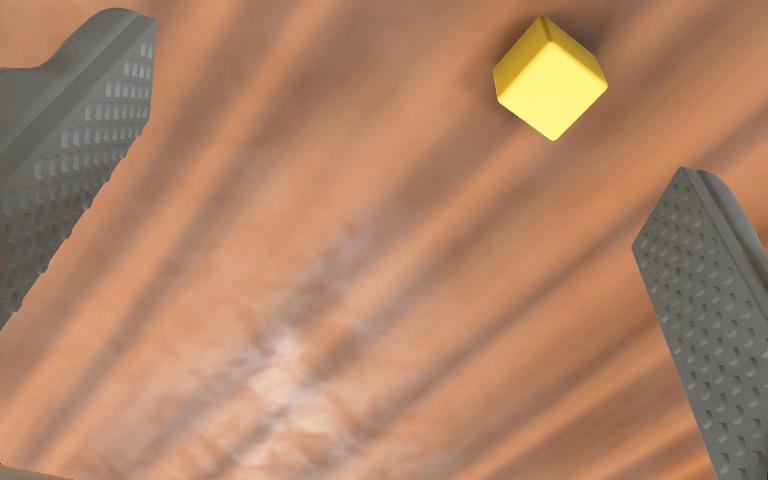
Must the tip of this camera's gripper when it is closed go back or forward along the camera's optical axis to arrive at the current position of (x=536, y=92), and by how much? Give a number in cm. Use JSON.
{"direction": "forward", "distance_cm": 10.4}

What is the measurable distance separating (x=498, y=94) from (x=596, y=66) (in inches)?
1.44

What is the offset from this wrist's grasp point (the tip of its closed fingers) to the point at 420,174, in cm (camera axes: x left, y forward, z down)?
(-0.9, 15.9, -0.8)

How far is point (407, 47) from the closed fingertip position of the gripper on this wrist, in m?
0.137

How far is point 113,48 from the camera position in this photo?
119mm

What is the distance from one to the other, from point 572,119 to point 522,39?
35 mm

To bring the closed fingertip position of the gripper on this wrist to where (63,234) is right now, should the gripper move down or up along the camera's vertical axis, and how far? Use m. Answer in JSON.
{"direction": "down", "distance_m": 0.019}

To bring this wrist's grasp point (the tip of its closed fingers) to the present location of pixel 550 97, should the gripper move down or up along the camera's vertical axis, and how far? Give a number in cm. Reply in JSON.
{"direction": "up", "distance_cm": 3.0}

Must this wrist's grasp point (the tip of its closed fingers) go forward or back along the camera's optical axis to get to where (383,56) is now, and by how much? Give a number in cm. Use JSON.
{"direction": "forward", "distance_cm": 12.9}

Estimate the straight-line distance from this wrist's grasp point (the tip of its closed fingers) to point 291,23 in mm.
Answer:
144

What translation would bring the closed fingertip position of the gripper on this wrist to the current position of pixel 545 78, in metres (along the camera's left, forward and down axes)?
(-0.049, 0.101, -0.036)

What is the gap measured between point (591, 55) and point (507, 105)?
0.131ft

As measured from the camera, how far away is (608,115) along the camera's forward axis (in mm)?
283

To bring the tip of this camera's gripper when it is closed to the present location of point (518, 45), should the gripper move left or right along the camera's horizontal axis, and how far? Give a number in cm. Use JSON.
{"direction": "right", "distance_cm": 4.3}

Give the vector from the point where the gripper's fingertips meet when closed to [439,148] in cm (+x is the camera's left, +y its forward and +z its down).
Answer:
(-1.7, 15.1, -1.8)

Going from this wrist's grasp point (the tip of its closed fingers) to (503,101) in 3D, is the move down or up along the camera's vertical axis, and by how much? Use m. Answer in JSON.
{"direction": "up", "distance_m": 0.029}

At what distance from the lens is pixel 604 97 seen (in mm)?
279

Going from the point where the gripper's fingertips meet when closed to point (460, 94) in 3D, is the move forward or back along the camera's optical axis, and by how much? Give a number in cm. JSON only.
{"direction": "forward", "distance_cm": 13.6}

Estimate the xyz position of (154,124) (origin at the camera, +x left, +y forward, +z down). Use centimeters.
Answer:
(9.5, 29.6, -4.8)

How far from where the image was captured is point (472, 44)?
0.883 feet
